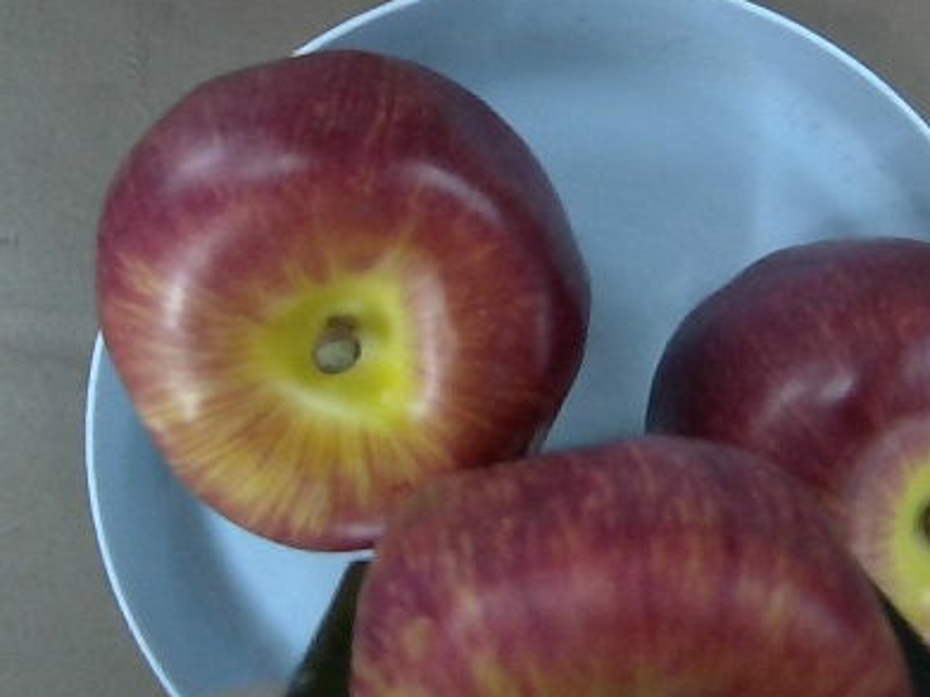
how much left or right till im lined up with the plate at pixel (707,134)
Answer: 2.5 centimeters right
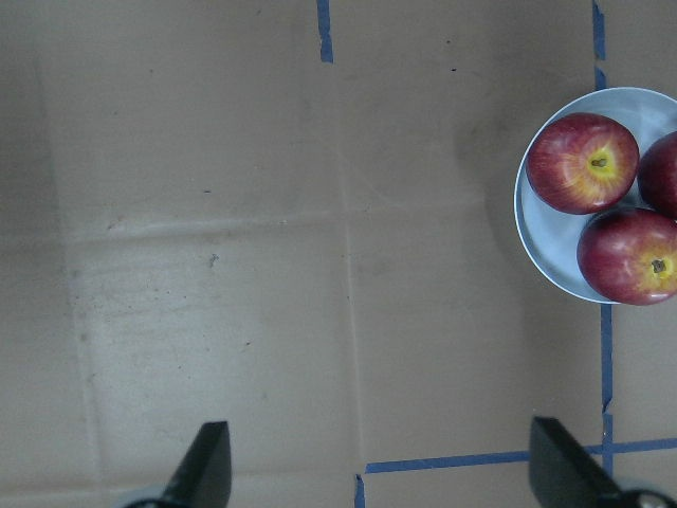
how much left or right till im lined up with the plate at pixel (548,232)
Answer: 16.6 centimeters right
